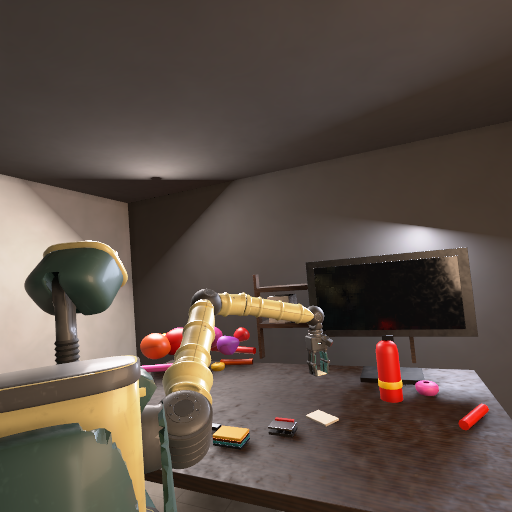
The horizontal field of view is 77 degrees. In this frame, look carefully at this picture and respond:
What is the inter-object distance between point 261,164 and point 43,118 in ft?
5.441

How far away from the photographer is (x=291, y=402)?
1.569m

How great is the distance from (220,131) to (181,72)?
661mm

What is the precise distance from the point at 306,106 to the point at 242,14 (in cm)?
80.7

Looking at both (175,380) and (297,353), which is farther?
(297,353)

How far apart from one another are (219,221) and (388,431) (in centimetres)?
254.2

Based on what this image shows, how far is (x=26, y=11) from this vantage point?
1.133m

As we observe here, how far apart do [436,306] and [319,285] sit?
24.74 inches

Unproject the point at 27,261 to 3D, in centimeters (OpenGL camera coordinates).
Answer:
(-196.0, -4.7, -274.5)

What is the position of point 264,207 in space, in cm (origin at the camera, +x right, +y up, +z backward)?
(8.4, 48.0, -317.0)

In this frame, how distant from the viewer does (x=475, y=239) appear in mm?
2472

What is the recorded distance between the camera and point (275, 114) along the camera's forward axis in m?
2.012

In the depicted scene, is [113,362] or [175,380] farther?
[175,380]

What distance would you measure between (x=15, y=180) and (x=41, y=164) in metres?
0.444

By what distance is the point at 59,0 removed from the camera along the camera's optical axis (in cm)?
110.0

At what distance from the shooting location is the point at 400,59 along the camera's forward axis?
157.1cm

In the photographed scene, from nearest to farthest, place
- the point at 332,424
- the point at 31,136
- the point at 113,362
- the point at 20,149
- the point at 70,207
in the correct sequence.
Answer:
1. the point at 113,362
2. the point at 332,424
3. the point at 31,136
4. the point at 20,149
5. the point at 70,207

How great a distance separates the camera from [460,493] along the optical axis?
0.869 meters

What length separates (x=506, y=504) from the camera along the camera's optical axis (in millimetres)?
817

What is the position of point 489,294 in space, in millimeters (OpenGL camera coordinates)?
(1772, -292, -2429)

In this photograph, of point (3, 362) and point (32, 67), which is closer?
point (32, 67)

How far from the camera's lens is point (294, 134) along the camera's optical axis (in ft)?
7.636

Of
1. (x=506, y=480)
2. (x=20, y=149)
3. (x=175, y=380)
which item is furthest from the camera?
(x=20, y=149)
